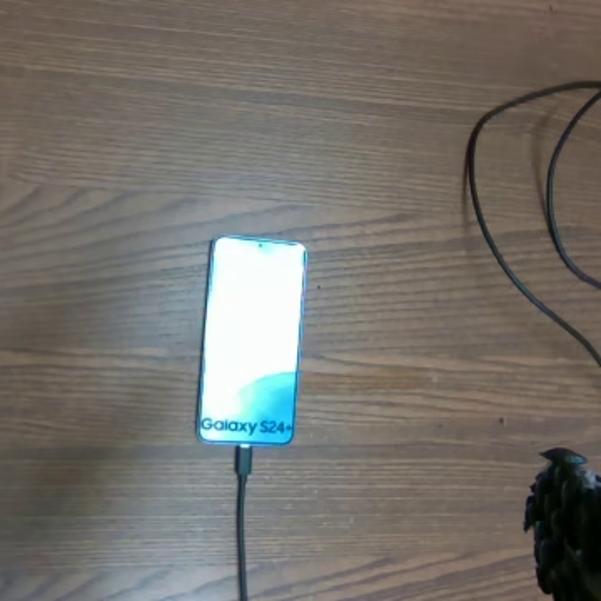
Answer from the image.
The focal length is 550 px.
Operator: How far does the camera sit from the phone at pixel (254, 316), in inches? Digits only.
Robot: 17
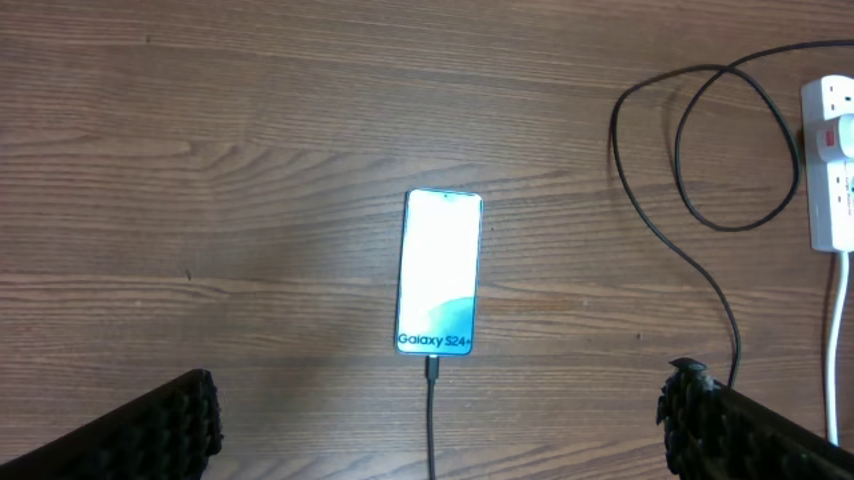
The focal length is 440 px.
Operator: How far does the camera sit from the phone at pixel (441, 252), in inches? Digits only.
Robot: 17
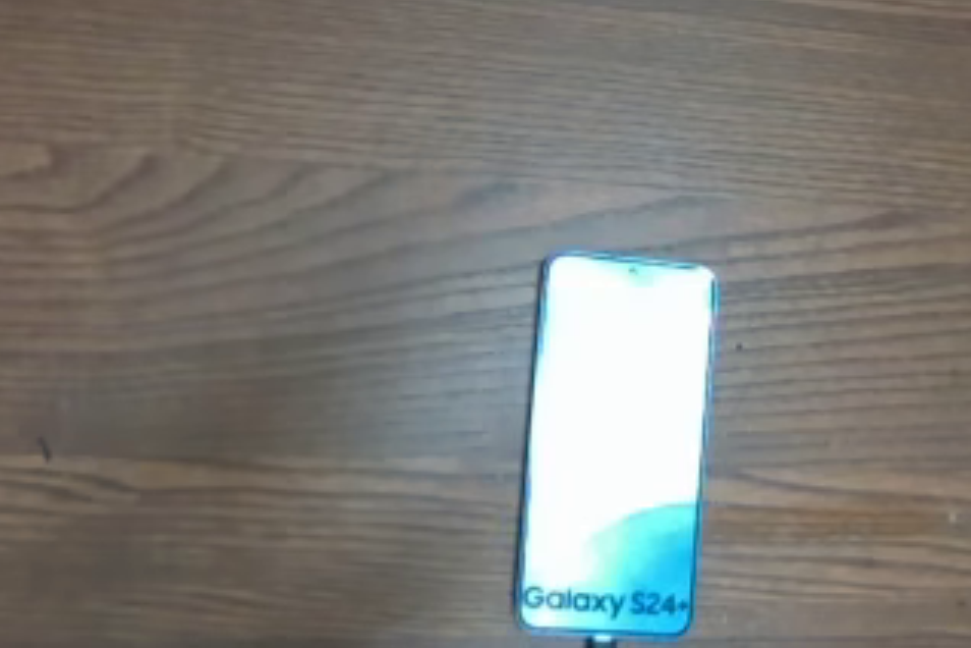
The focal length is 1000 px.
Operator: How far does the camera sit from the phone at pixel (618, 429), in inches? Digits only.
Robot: 16
